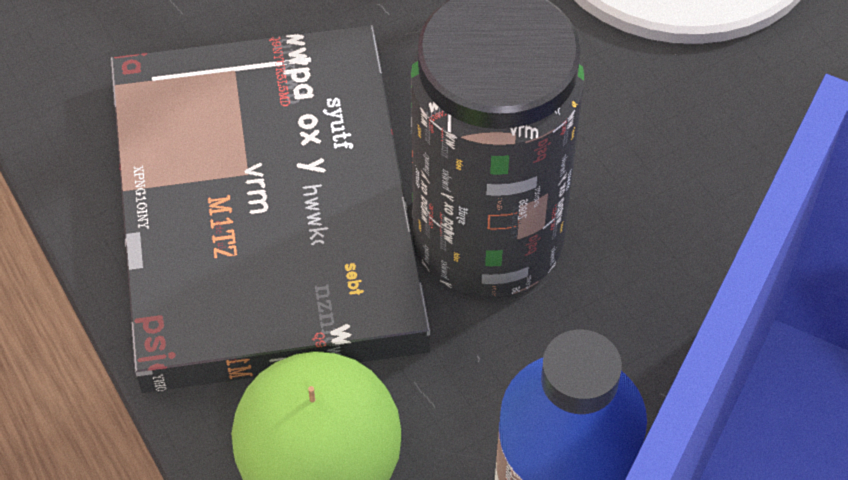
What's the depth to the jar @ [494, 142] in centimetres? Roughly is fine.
It's roughly 72 cm from the lens.
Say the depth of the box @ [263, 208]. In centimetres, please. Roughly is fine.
Roughly 83 cm.
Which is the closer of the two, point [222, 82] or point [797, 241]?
Closer: point [797, 241]
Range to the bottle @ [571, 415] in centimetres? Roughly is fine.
It's 65 cm away.
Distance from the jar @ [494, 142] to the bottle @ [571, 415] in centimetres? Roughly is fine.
Estimated: 13 cm.
